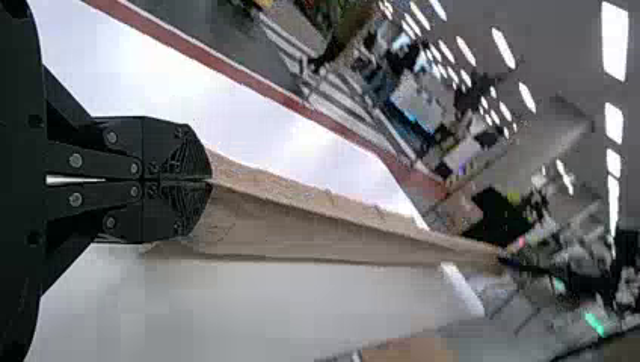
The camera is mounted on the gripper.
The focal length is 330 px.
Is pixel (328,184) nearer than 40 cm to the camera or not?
nope

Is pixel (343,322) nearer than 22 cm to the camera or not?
nope

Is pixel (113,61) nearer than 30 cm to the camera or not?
nope

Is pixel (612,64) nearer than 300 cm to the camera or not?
nope

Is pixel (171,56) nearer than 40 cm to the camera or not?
nope

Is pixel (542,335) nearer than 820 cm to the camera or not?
yep

